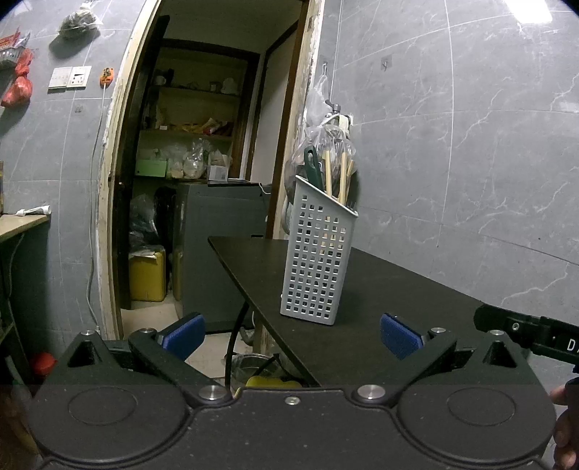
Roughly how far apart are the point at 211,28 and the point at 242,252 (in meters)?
1.998

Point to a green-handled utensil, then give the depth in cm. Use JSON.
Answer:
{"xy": [312, 166], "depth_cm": 38.4}

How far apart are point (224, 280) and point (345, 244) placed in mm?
1211

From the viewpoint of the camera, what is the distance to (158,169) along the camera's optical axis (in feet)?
5.938

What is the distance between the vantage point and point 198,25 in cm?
145.9

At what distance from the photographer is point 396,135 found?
72.9 cm

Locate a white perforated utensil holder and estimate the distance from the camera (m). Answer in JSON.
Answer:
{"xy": [318, 260], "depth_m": 0.317}

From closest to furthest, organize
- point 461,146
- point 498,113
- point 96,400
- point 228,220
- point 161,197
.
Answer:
point 96,400 < point 498,113 < point 461,146 < point 228,220 < point 161,197

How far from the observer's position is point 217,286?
1.415m

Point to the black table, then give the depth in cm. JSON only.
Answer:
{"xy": [380, 300], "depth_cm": 44.3}

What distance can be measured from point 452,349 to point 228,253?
556mm

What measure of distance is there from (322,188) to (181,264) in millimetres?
1171

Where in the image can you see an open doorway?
[203, 181]

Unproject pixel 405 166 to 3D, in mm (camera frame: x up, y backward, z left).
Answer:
(234, -707, -327)

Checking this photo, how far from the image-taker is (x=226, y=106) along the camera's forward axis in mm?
1972

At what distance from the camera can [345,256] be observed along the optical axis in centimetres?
30.8

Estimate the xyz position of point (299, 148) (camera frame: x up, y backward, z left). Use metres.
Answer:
(0.312, -0.815, -0.029)

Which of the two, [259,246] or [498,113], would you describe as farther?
[259,246]

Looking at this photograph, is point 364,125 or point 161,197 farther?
point 161,197

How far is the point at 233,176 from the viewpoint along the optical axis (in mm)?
2087

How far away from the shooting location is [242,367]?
1.093 metres
